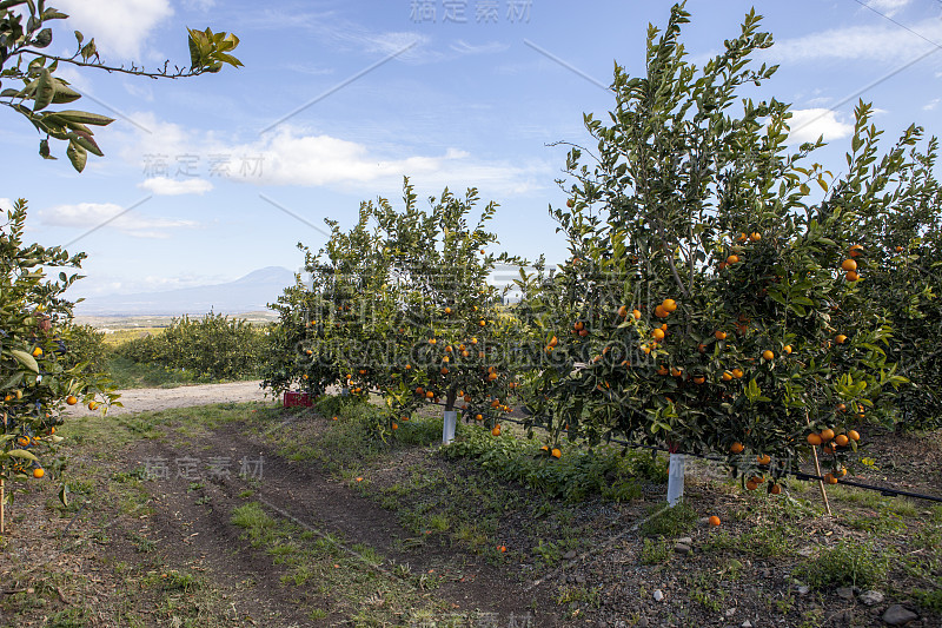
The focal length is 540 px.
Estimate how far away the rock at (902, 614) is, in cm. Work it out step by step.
Edge pixels: (882, 616), (917, 616)
Physical size ≈ 20.5 cm
Size in the image = 917 − 882 = 35 px
Depth = focal length × physical size / size in the image = 540 × 20.5 / 35 = 316.3 cm
